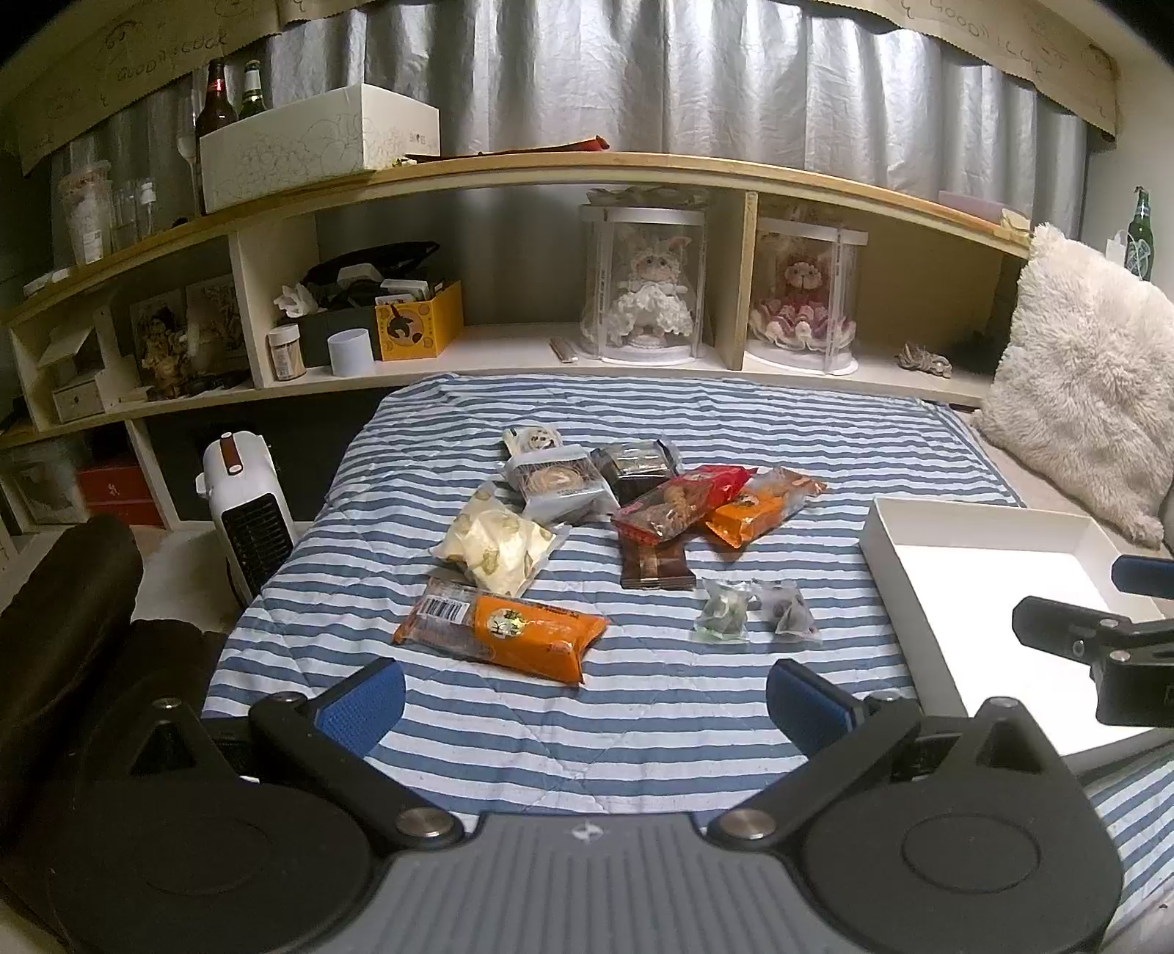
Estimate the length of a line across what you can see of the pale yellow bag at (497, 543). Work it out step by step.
True size ≈ 7.3 cm
Edges: (458, 515), (537, 573)
Apparent size = sqrt((537 - 458)^2 + (573 - 515)^2) = 98 px
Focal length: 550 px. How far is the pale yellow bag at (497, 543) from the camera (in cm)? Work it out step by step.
Depth = focal length * true size / apparent size = 550 * 7.3 / 98 = 41.0 cm
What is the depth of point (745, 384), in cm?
68.4
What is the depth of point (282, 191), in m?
0.526
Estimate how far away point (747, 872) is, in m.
0.051
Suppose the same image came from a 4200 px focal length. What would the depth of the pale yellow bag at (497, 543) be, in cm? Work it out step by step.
Depth = focal length * true size / apparent size = 4200 * 7.3 / 98 = 312.9 cm
